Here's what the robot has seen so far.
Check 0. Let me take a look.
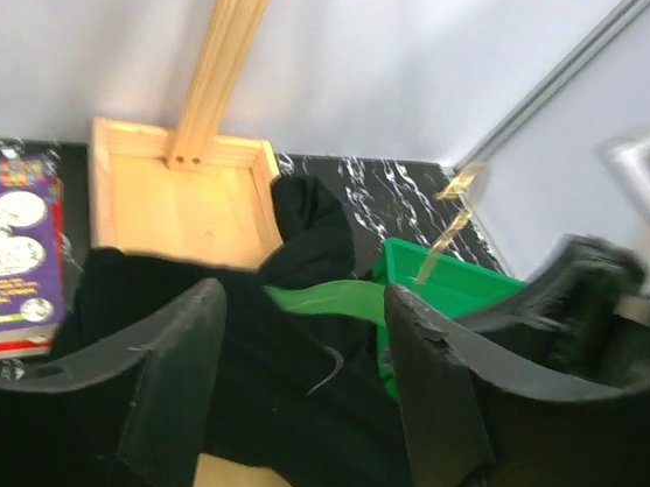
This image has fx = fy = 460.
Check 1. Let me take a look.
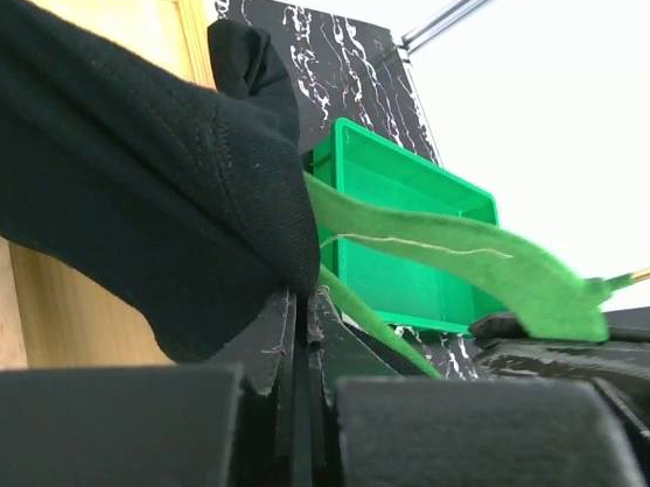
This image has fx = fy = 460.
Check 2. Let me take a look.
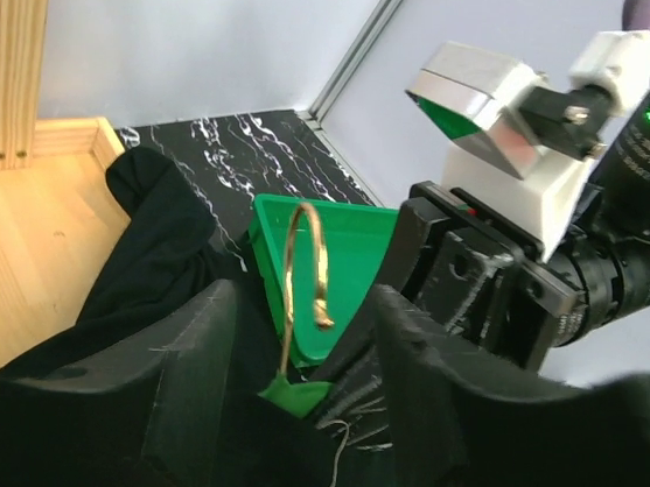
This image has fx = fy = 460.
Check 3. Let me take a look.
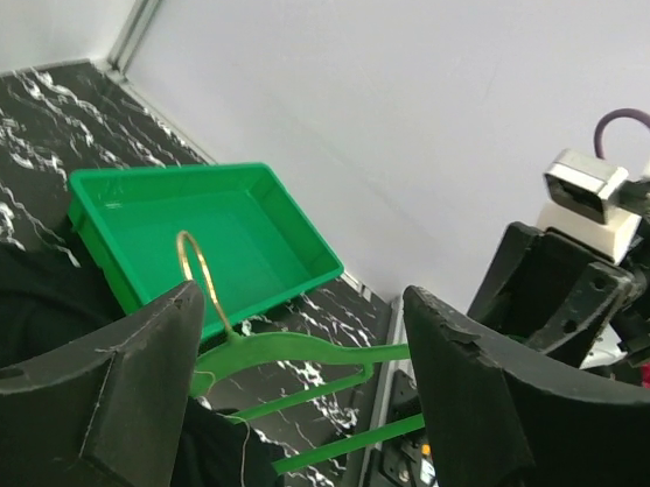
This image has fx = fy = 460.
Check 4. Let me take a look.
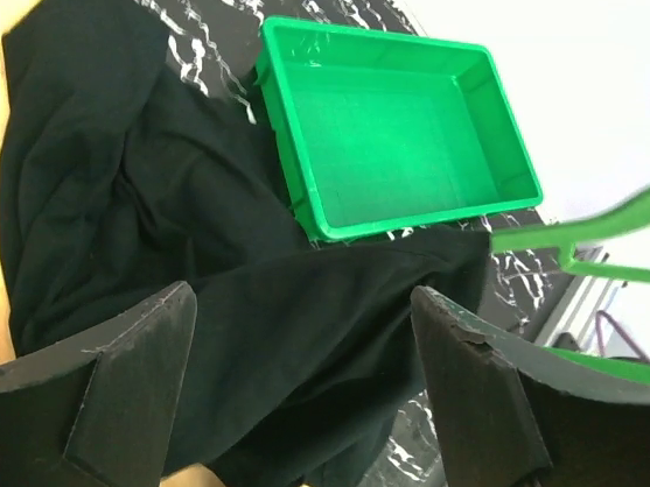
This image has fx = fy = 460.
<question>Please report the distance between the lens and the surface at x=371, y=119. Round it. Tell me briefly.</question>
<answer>I'd estimate 59 cm.</answer>
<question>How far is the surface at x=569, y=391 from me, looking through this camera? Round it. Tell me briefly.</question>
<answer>Its depth is about 7 cm.</answer>
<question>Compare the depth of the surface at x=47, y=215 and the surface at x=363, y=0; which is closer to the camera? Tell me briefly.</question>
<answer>The surface at x=47, y=215 is closest.</answer>
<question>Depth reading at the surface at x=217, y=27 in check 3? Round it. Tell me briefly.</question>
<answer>It's about 79 cm away.</answer>
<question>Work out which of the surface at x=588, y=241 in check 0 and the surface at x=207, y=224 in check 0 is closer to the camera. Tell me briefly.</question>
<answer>Going with the surface at x=588, y=241 in check 0.</answer>
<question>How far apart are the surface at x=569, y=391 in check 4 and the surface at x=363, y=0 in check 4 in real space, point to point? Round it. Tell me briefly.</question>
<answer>Roughly 70 cm.</answer>
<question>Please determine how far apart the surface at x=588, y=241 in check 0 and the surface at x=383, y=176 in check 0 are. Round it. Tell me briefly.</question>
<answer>Roughly 62 cm.</answer>
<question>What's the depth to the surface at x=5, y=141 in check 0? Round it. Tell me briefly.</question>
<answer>About 52 cm from the camera.</answer>
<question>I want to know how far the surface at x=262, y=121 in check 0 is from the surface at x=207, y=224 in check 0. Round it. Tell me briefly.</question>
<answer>It comes to 18 cm.</answer>
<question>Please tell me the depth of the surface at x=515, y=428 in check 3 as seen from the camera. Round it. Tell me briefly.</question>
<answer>It's about 7 cm away.</answer>
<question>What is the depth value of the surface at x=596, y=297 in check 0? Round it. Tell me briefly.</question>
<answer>19 cm from the camera.</answer>
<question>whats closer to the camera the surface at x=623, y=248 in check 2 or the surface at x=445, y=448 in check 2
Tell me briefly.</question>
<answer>I'd say the surface at x=445, y=448 in check 2.</answer>
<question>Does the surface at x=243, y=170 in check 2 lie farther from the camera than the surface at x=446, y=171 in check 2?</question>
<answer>Yes.</answer>
